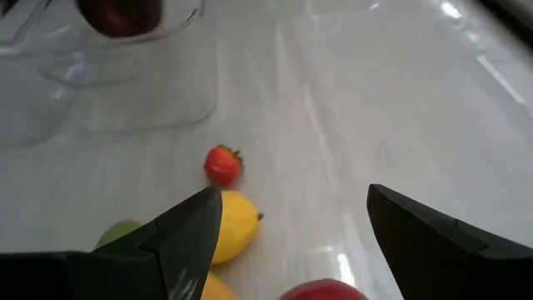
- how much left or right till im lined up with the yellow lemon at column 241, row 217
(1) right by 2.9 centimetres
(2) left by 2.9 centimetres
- 2
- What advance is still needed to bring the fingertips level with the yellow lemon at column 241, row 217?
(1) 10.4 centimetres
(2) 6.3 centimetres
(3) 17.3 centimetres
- 2
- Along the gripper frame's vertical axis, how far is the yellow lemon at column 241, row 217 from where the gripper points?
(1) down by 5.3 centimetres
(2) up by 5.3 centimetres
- 1
